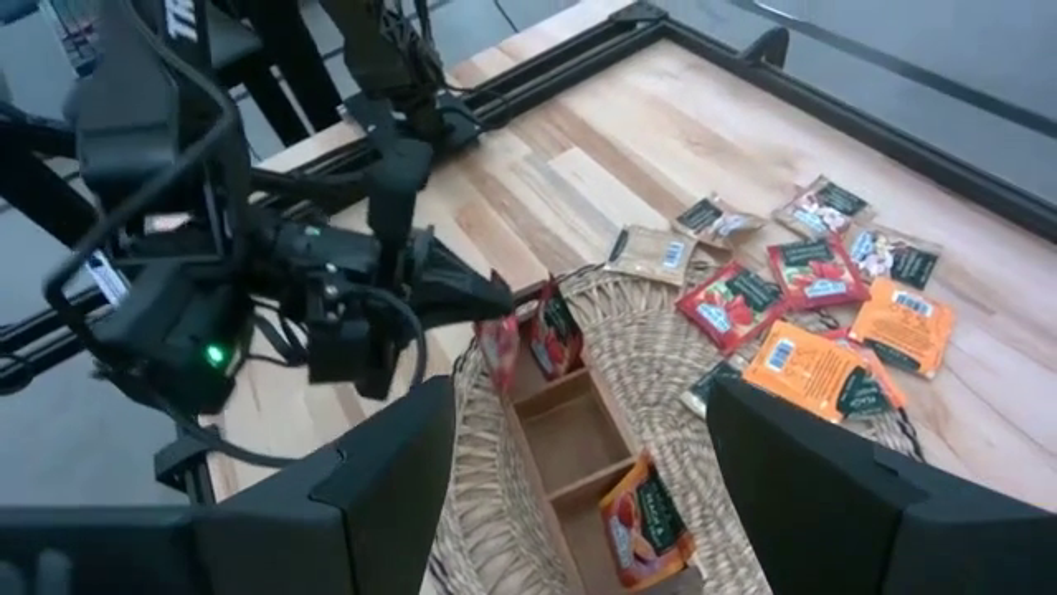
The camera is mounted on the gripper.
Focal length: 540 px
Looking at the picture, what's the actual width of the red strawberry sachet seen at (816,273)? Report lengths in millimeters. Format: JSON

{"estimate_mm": 67}

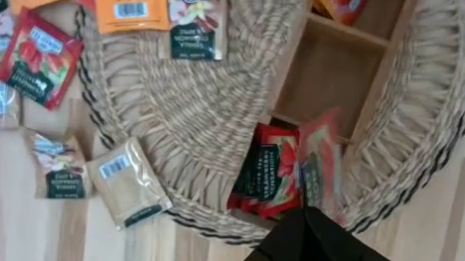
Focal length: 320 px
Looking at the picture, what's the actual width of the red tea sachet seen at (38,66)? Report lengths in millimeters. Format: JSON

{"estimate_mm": 68}

